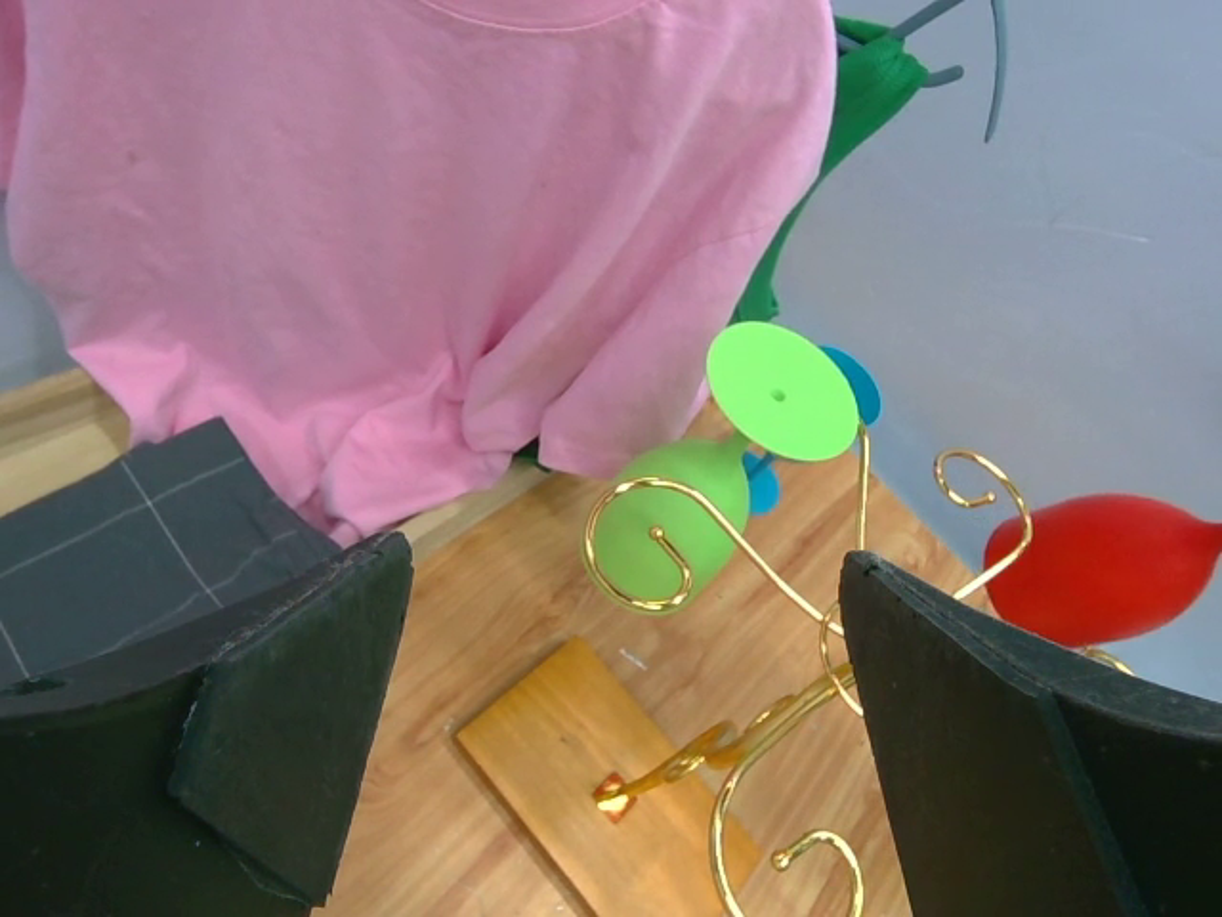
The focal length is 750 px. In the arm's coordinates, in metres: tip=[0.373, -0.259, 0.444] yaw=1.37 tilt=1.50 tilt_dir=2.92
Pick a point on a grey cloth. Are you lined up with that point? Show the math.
Grey cloth: at (176, 533)
Spot straight below the gripper: (398, 857)
Error right in the image ≈ -0.181 m
Error up in the image ≈ 0.169 m
Image right, in the arm's axes = (cos(yaw), sin(yaw)) = (cos(1.37), sin(1.37)) = (0.199, 0.980)
Image up, in the arm's axes = (-sin(yaw), cos(yaw)) = (-0.980, 0.199)
Move = error right × image right + error up × image up = -0.181 × (0.199, 0.980) + 0.169 × (-0.980, 0.199) = (-0.202, -0.144) m
Goal = tip + move = (0.373, -0.259) + (-0.202, -0.144) = (0.171, -0.403) m
Length of the move = √((-0.202)² + (-0.144)²) = 0.248 m
Lined up (within 0.02 m)? 0.248 ≥ 0.02, so no
